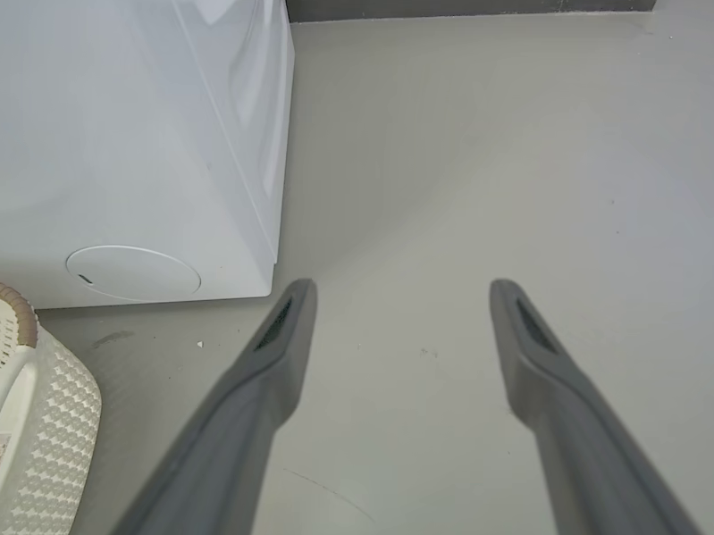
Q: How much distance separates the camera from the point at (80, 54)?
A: 24.2cm
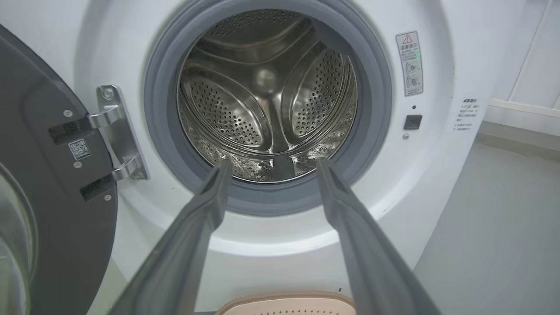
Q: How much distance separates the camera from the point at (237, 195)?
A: 38.4cm
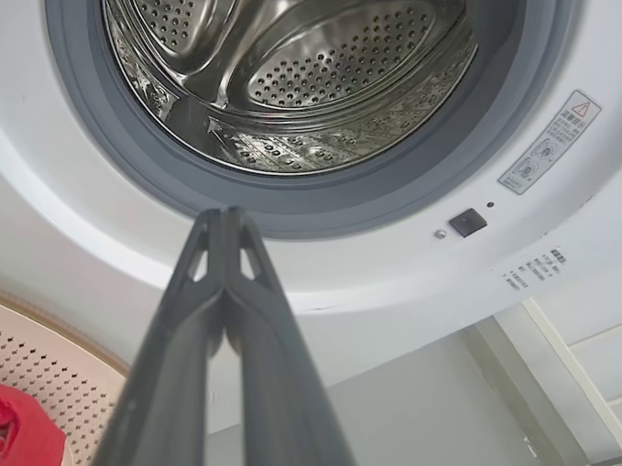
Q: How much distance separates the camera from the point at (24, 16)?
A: 27.4cm
